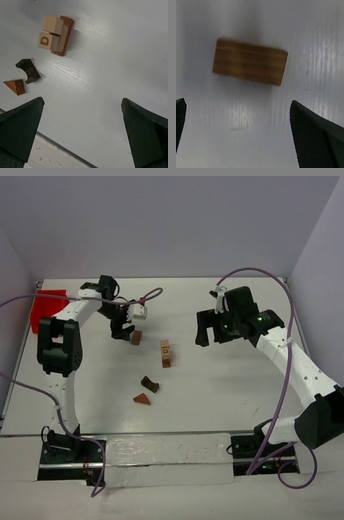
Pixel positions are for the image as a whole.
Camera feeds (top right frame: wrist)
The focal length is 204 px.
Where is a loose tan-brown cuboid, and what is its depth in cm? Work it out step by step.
Pixel: (249, 60)
Edge pixels: (214, 55), (284, 68)
Apparent span = √((284 − 214)² + (68 − 55)²) = 71 px
Physical span ≈ 5.9 cm
Depth = focal length × physical span / apparent span = 204 × 5.9 / 71 = 17.0 cm
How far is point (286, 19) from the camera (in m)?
0.171
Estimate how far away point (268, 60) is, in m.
0.167
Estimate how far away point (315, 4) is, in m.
0.167
